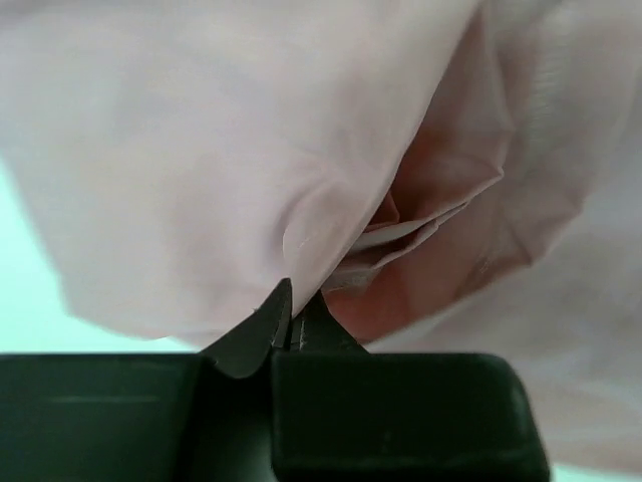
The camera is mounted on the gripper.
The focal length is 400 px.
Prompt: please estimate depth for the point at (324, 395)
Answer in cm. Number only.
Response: 3.2

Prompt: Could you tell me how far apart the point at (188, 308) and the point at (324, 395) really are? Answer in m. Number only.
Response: 0.264

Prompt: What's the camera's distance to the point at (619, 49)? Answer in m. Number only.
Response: 0.145

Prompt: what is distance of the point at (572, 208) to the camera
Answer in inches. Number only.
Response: 6.8

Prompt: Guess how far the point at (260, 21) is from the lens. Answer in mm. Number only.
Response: 182

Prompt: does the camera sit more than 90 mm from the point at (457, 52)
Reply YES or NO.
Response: YES

